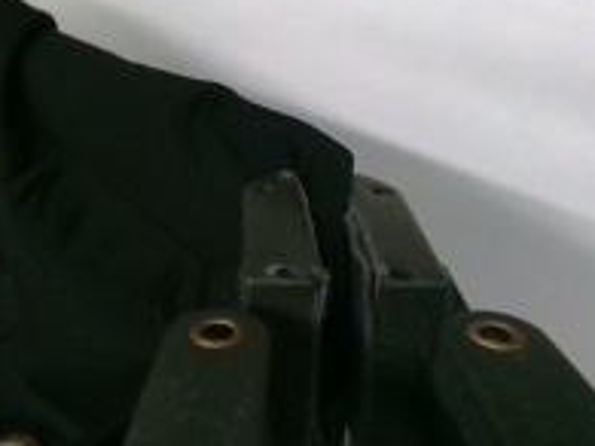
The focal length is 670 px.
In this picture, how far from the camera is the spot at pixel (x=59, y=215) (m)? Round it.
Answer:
~0.16 m
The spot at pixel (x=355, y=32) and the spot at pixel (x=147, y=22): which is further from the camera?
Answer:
the spot at pixel (x=147, y=22)
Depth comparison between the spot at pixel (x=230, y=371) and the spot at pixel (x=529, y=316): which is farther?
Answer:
the spot at pixel (x=529, y=316)
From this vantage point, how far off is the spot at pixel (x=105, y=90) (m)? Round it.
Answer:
~0.16 m
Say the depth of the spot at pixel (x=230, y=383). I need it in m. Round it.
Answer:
~0.06 m
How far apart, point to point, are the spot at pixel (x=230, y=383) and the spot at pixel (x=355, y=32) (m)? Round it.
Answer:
~0.17 m
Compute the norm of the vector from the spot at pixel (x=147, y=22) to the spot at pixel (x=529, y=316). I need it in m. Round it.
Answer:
~0.18 m
